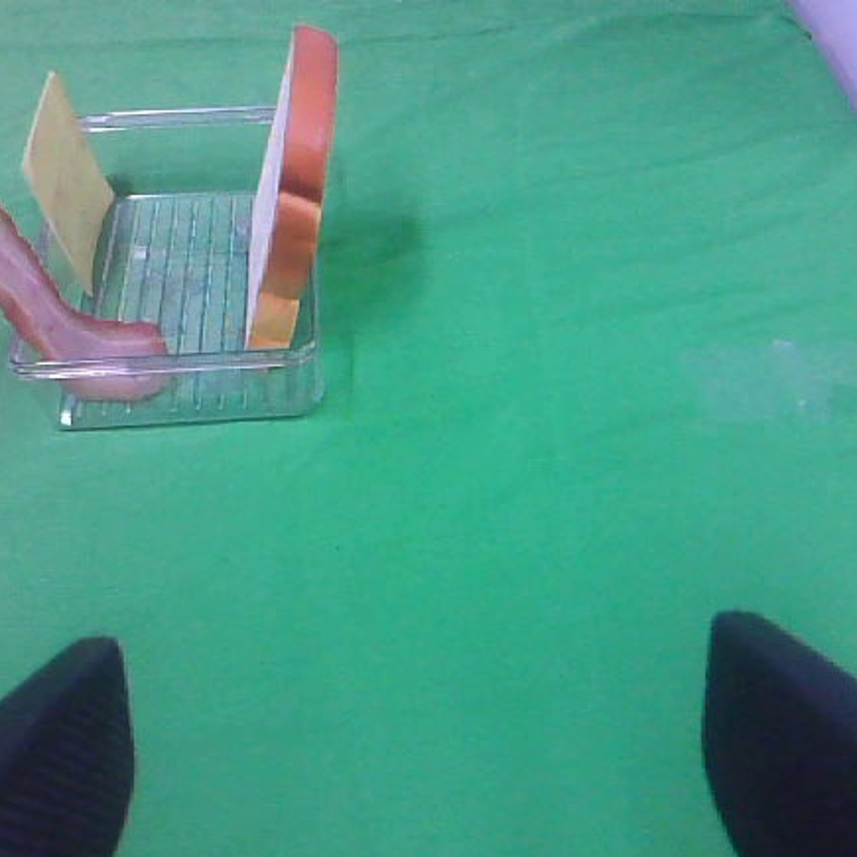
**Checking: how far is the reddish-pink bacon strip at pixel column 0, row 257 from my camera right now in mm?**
421 mm

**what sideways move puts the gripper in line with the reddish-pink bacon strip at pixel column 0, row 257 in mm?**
164 mm left

